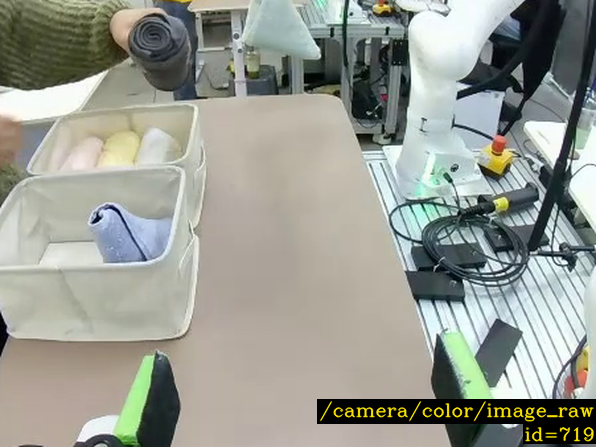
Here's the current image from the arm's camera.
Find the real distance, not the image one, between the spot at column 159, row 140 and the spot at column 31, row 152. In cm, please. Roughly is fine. 62
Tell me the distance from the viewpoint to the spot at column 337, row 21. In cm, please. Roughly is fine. 244
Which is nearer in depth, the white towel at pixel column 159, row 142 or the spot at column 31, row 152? white towel at pixel column 159, row 142
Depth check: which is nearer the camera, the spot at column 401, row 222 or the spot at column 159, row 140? spot at column 159, row 140
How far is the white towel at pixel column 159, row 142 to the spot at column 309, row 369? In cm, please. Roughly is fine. 53
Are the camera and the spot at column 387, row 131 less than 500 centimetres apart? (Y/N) Y
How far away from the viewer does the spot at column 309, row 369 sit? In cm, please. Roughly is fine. 59
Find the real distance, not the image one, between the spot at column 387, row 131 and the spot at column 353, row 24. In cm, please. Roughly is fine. 72
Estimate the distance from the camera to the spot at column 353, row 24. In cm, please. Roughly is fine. 236
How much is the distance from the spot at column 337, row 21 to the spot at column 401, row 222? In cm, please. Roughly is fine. 176
